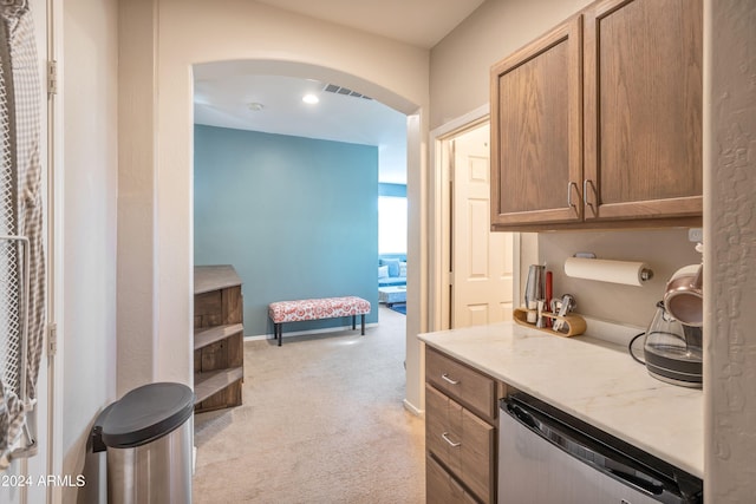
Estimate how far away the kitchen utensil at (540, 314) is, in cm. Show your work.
Endpoints: (540, 300), (541, 328)
Actual size ~ 14.0 cm
Size in pixels = sqrt((541 - 540)**2 + (328 - 300)**2) = 28 px
Focal length ~ 330 px
Distance from the camera = focal length * actual size / size in pixels = 330 * 14.0 / 28 = 165.0 cm
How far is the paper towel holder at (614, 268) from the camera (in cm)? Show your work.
Endpoints: (564, 263), (653, 275)
Actual size ~ 34.8 cm
Size in pixels = sqrt((653 - 564)**2 + (275 - 263)**2) = 90 px
Distance from the camera = focal length * actual size / size in pixels = 330 * 34.8 / 90 = 127.6 cm
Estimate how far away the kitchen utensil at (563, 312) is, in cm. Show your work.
Endpoints: (571, 295), (553, 329)
Actual size ~ 18.3 cm
Size in pixels = sqrt((571 - 553)**2 + (329 - 295)**2) = 38 px
Distance from the camera = focal length * actual size / size in pixels = 330 * 18.3 / 38 = 158.9 cm
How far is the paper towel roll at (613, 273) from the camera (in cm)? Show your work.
Endpoints: (564, 266), (652, 275)
Actual size ~ 36.5 cm
Size in pixels = sqrt((652 - 564)**2 + (275 - 266)**2) = 88 px
Distance from the camera = focal length * actual size / size in pixels = 330 * 36.5 / 88 = 136.9 cm
